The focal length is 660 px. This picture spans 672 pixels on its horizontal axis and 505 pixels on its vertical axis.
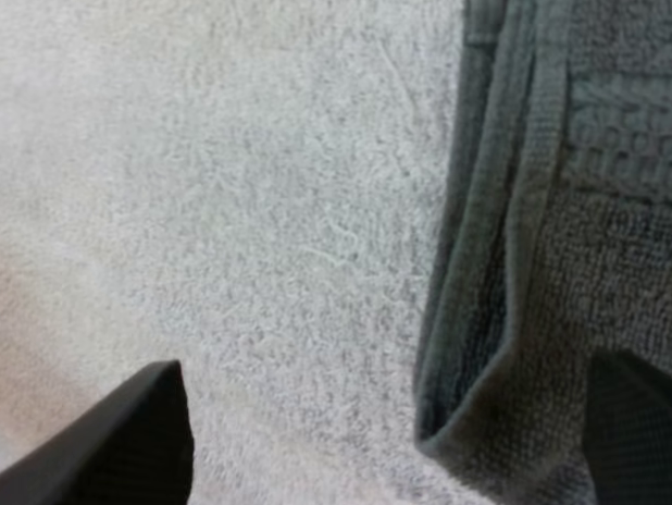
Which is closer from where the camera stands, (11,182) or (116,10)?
(116,10)

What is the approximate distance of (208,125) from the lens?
9.97 inches

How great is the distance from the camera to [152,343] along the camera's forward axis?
29.4 centimetres

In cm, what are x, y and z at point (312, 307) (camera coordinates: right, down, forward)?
(-0.8, 1.9, 23.4)

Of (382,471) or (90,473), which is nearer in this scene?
(90,473)

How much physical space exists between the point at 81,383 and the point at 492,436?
232 mm

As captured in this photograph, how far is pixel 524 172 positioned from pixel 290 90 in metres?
0.09

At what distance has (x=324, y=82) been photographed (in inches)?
8.52

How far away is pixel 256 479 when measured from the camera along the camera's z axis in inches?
10.42

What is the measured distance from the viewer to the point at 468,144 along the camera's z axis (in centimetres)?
18.2

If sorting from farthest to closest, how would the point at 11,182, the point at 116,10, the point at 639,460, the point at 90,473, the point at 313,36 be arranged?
the point at 11,182, the point at 116,10, the point at 313,36, the point at 639,460, the point at 90,473

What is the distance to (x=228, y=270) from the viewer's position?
0.845 ft

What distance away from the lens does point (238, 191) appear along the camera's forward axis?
0.25 meters

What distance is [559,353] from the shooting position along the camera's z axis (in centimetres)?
17.0

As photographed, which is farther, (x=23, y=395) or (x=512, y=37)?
(x=23, y=395)

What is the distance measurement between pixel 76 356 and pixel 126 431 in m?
0.27

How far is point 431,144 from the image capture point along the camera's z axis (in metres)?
0.20

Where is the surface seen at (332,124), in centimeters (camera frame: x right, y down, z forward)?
(-0.1, -4.2, 21.7)

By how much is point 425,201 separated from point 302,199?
4.9 cm

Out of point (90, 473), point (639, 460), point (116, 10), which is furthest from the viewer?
point (116, 10)

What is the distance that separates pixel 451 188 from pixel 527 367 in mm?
53

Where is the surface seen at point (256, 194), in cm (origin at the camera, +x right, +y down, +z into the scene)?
(-2.9, -2.1, 24.3)

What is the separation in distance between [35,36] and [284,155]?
16.6 centimetres
